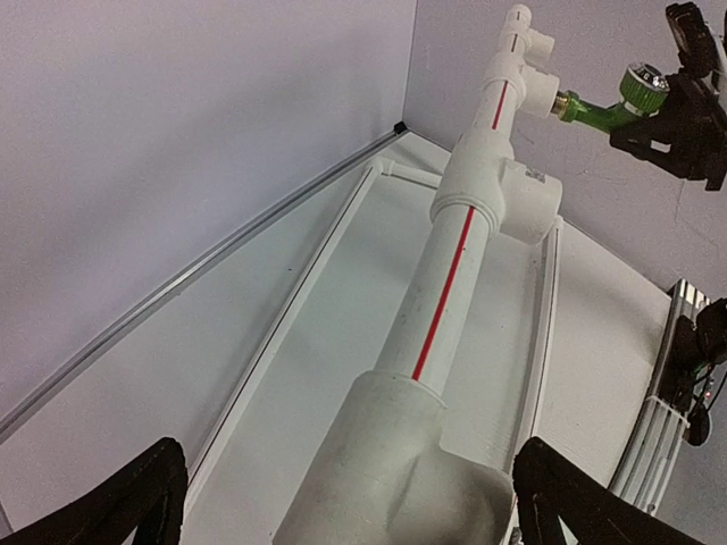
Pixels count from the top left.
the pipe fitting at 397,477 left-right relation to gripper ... right
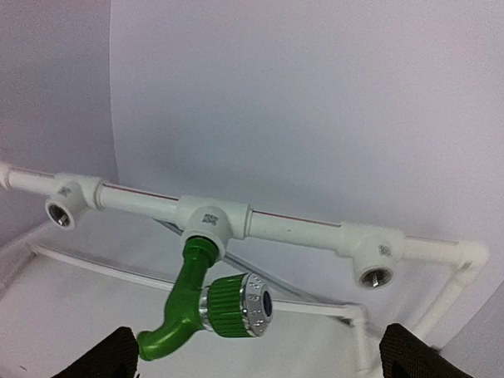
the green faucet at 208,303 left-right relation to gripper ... left
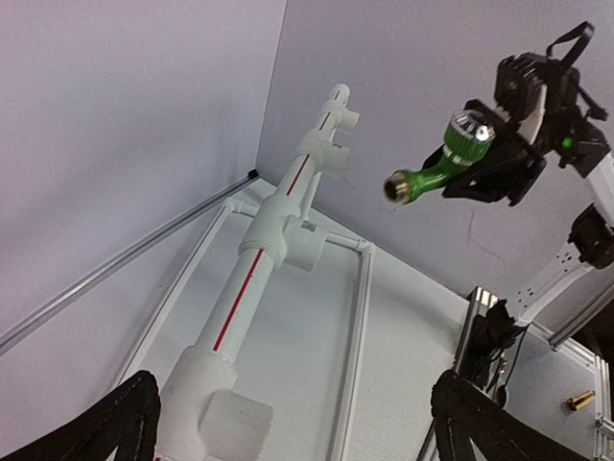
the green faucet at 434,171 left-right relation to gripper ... right
